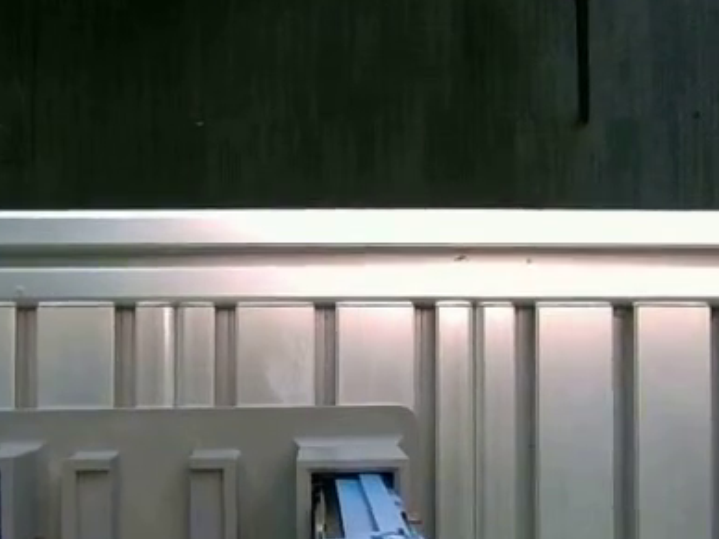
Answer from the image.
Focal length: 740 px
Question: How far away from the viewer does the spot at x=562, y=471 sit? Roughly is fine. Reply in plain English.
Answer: Around 29 centimetres.

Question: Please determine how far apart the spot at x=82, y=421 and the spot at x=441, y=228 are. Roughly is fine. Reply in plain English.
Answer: Best guess: 16 centimetres.

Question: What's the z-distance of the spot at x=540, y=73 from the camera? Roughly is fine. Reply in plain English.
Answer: 117 centimetres, roughly.

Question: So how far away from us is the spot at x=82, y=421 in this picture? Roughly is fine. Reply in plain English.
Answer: It's roughly 27 centimetres from the lens.

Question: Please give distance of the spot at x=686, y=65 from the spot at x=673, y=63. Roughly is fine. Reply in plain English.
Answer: ~2 centimetres

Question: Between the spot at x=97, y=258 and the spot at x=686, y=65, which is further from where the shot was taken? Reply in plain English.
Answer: The more distant is the spot at x=686, y=65.

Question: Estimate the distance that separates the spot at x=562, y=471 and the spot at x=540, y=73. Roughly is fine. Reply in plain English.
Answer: I get 98 centimetres.

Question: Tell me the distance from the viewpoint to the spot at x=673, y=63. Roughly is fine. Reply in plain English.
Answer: 120 centimetres from the camera.

